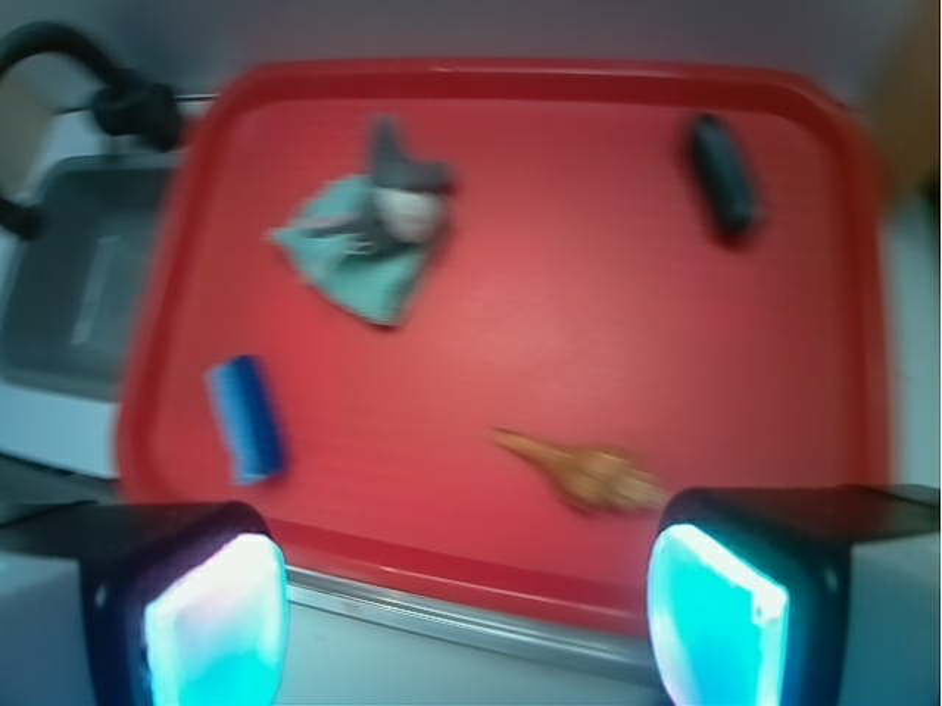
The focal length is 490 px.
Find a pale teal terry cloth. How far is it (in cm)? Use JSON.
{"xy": [351, 252], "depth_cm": 33.0}
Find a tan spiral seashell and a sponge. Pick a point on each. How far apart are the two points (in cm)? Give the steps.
Tan spiral seashell: at (582, 471), depth ≈ 28.1 cm
Sponge: at (246, 419), depth ≈ 30.2 cm
Gap across the image ≈ 20.6 cm
Depth gap = 30.2 − 28.1 = 2.1 cm
Distance = √(gap across the image² + depth gap²) = √(20.6² + 2.1²) = 20.7 cm
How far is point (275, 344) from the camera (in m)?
0.335
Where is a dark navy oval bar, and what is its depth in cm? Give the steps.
Pixel: (721, 177)
Edge pixels: (699, 185), (744, 167)
Size in the image = √((744 − 699)² + (185 − 167)²) = 48 px
Actual size ≈ 2.8 cm
Depth = focal length × actual size ÷ size in the image = 490 × 2.8 ÷ 48 = 28.6 cm
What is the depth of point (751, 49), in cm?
30.2
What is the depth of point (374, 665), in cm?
28.0
